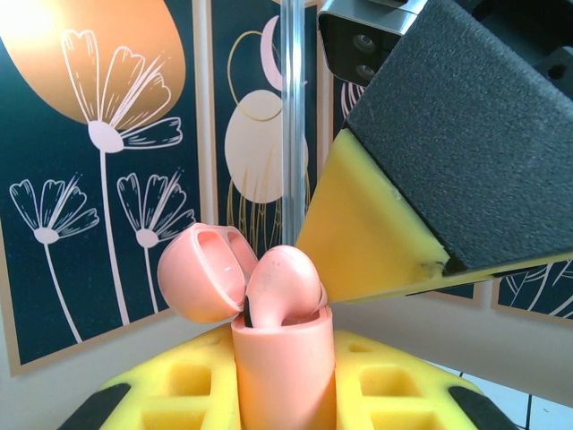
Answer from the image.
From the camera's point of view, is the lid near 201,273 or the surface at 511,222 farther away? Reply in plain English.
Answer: I'd go with the lid near 201,273.
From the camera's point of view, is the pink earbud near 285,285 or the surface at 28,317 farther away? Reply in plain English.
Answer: I'd go with the surface at 28,317.
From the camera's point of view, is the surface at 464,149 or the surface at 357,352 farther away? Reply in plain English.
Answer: I'd go with the surface at 357,352.
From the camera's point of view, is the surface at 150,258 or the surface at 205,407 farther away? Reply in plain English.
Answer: I'd go with the surface at 150,258.
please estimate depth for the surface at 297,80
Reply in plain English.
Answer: About 32.3 inches.
